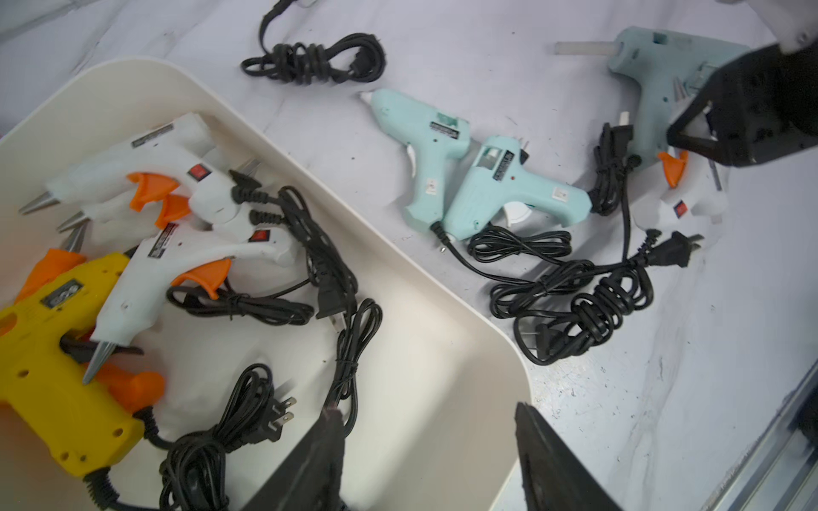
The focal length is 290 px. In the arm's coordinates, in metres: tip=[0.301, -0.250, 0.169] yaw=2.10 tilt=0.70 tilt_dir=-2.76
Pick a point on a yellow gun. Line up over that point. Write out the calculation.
Yellow gun: at (89, 432)
Where the gripper would land: (398, 362)
Gap right in the image ≈ -0.179 m
Gap up in the image ≈ -0.026 m
Image right, in the arm's axes = (cos(yaw), sin(yaw)) = (cos(2.10), sin(2.10)) = (-0.505, 0.863)
Image up, in the arm's axes = (-sin(yaw), cos(yaw)) = (-0.863, -0.505)
Move = gap right * image right + gap up * image up = -0.179 * (-0.505, 0.863) + (-0.026) * (-0.863, -0.505) = (0.113, -0.141) m
New position = tip + move = (0.301, -0.250) + (0.113, -0.141) = (0.414, -0.391) m
Length of the move = sqrt(0.113^2 + (-0.141)^2) = 0.181 m
Already lined up (within 0.02 m)? 0.181 >= 0.02, so no
